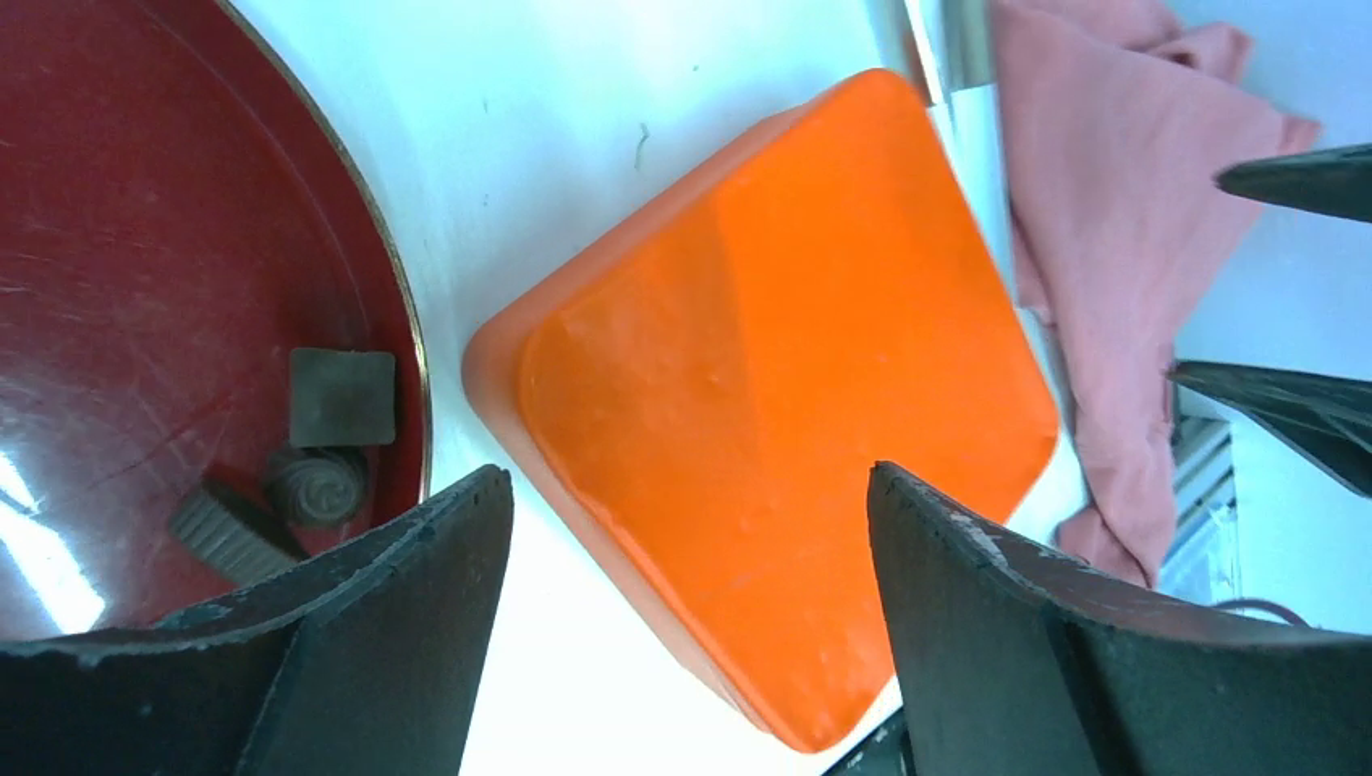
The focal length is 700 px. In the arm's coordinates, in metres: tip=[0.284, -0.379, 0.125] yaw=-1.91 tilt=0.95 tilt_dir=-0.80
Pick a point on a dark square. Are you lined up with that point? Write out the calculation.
Dark square: pixel (340, 379)
Where the gripper would land if it went straight down: (588, 447)
Gap right in the image ≈ -0.058 m
Gap up in the image ≈ 0.020 m
Image right, in the arm's axes = (cos(yaw), sin(yaw)) = (cos(-1.91), sin(-1.91)) = (-0.333, -0.943)
Image up, in the arm's axes = (-sin(yaw), cos(yaw)) = (0.943, -0.333)
Move = gap right × image right + gap up × image up = -0.058 × (-0.333, -0.943) + 0.020 × (0.943, -0.333) = (0.038, 0.048) m
Target = tip + move = (0.284, -0.379) + (0.038, 0.048) = (0.322, -0.331) m
Length of the move = √(0.038² + 0.048²) = 0.061 m
Lined up (within 0.02 m)? 0.061 ≥ 0.02, so no
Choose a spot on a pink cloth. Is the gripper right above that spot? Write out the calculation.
Pink cloth: pixel (1131, 117)
Where the gripper would land if it went straight down: (588, 447)
Gap right in the image ≈ 0.304 m
Gap up in the image ≈ 0.142 m
Image right, in the arm's axes = (cos(yaw), sin(yaw)) = (cos(-1.91), sin(-1.91)) = (-0.333, -0.943)
Image up, in the arm's axes = (-sin(yaw), cos(yaw)) = (0.943, -0.333)
Move = gap right × image right + gap up × image up = 0.304 × (-0.333, -0.943) + 0.142 × (0.943, -0.333) = (0.033, -0.334) m
Target = tip + move = (0.284, -0.379) + (0.033, -0.334) = (0.317, -0.713) m
Length of the move = √(0.033² + (-0.334)²) = 0.336 m
Lined up (within 0.02 m)? 0.336 ≥ 0.02, so no
